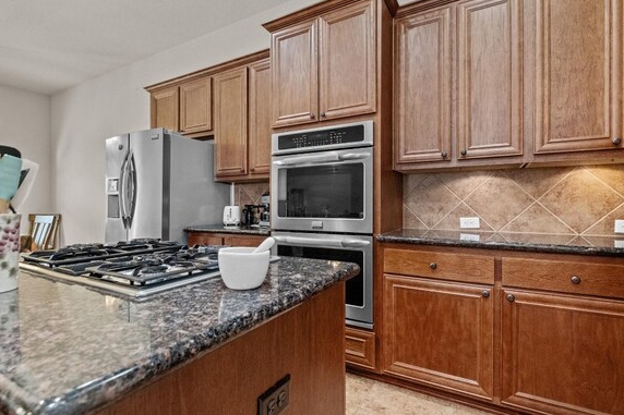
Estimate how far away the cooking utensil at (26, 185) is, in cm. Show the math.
Endpoints: (31, 160), (17, 212)
True size ≈ 12.4 cm
Size in the image = √((31 − 17)² + (212 − 160)²) = 54 px
Focal length ≈ 360 px
Distance from the camera = focal length × true size / size in the image = 360 × 12.4 / 54 = 82.7 cm
